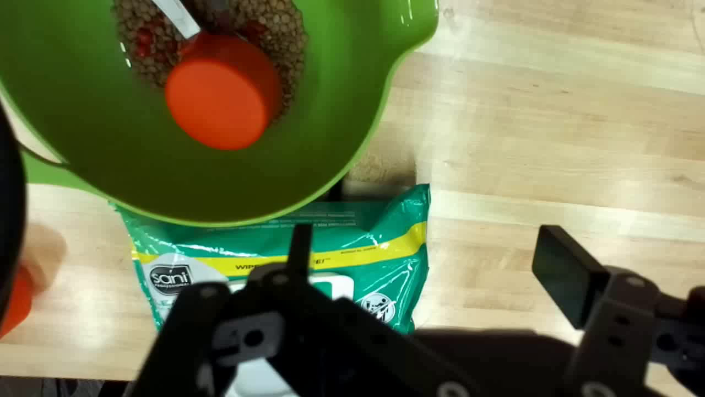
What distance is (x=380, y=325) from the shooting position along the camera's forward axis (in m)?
0.09

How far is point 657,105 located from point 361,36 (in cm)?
24.4

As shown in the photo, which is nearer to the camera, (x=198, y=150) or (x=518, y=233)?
(x=198, y=150)

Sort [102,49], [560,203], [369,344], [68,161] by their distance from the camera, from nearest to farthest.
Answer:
[369,344]
[68,161]
[102,49]
[560,203]

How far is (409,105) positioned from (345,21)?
0.266 feet

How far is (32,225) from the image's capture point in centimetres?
32.2

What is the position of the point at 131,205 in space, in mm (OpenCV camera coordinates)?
(-120, 3, 219)

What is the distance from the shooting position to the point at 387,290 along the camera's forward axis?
0.34 metres

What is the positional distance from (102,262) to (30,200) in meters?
0.07

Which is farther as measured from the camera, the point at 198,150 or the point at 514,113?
the point at 514,113

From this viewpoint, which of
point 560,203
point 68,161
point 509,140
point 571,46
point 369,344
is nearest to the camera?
point 369,344

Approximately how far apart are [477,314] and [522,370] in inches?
13.95

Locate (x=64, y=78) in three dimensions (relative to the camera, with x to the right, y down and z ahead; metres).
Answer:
(-0.159, -0.067, 0.223)

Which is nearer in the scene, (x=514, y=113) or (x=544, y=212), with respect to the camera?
(x=514, y=113)

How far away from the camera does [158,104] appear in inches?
10.41

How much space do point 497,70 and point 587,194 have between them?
0.479ft

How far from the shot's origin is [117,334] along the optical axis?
1.295 ft

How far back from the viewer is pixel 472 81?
28.9 centimetres

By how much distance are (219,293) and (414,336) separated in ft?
1.15

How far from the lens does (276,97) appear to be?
24.8 cm

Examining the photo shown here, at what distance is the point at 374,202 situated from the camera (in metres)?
0.31

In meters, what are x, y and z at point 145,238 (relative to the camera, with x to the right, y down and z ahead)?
(-0.145, 0.027, 0.281)

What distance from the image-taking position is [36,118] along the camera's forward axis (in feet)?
0.67
